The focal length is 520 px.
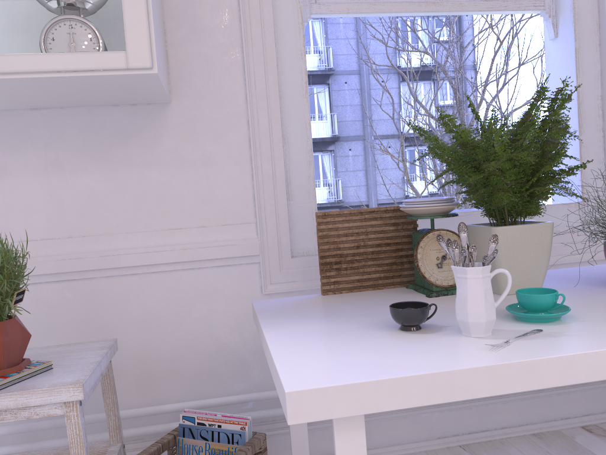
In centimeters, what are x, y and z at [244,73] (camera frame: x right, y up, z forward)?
(-19, 51, 173)

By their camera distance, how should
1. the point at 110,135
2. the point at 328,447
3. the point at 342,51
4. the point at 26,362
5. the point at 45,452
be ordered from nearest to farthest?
the point at 26,362, the point at 45,452, the point at 110,135, the point at 328,447, the point at 342,51

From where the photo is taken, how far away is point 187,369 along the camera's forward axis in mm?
1739

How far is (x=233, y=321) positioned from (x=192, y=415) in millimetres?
366

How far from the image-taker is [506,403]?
1921 mm

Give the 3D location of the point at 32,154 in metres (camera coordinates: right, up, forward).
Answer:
(-0.84, 0.23, 1.63)

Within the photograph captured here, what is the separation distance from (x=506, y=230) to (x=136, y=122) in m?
1.16

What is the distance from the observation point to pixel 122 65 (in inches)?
50.8

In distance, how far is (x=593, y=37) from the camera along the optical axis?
6.46ft

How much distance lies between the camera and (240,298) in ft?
5.76

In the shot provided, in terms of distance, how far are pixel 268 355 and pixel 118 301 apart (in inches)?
34.1

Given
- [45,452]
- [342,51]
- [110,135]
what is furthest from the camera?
[342,51]

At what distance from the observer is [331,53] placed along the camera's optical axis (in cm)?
515

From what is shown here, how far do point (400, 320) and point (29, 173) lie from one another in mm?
1257

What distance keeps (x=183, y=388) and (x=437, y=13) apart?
163 centimetres

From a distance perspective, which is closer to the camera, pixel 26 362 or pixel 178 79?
pixel 26 362

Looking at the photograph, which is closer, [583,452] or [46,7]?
[46,7]

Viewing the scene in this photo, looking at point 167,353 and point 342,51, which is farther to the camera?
point 342,51

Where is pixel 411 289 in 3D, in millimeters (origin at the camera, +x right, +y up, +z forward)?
(304, -174, 1477)

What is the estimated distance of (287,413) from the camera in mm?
761

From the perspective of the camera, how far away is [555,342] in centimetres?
89

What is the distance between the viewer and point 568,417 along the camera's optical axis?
192 cm

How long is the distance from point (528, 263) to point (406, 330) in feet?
1.45
